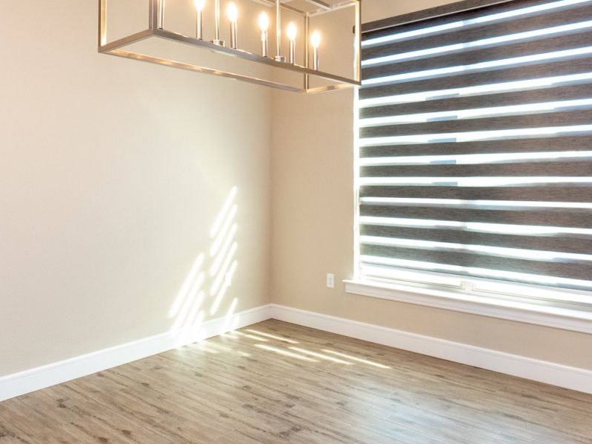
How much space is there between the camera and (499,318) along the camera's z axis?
3.65m

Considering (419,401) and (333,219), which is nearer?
(419,401)

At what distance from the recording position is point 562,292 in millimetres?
3446

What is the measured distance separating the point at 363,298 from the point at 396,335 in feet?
1.24

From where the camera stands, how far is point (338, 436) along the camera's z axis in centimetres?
275

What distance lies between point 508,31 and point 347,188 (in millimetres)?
1632

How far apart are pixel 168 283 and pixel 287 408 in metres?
1.42

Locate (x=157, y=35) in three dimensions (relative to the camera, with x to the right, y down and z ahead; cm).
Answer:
(-44, -60, 163)

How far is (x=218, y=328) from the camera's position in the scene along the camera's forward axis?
446 cm

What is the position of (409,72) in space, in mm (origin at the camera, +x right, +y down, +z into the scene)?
(841, -1136, 3976)

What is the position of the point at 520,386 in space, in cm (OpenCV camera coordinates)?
(136, 99, 346)

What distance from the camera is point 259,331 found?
457 cm

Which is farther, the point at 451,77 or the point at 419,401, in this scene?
the point at 451,77

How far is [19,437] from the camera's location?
105 inches

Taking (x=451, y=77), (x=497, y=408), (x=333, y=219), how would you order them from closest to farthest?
(x=497, y=408), (x=451, y=77), (x=333, y=219)

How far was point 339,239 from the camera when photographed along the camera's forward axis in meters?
4.45

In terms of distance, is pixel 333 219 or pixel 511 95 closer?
pixel 511 95

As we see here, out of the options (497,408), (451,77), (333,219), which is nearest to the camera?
(497,408)

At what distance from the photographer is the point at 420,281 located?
4.06 metres

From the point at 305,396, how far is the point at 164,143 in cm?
201

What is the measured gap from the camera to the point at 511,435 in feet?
9.21

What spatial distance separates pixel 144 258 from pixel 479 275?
91.8 inches

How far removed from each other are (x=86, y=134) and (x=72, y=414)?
5.49 ft
